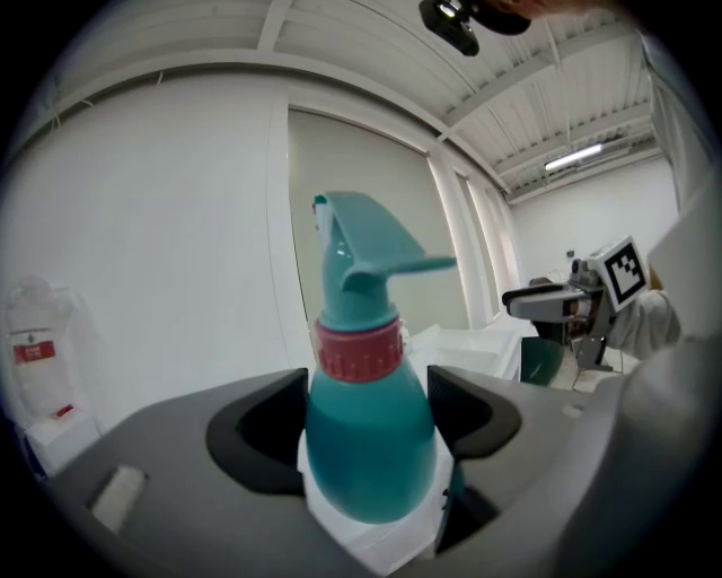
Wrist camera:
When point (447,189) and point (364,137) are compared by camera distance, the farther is point (447,189).
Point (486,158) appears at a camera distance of eighty-two inches.
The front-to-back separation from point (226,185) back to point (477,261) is thirty-eight inches.
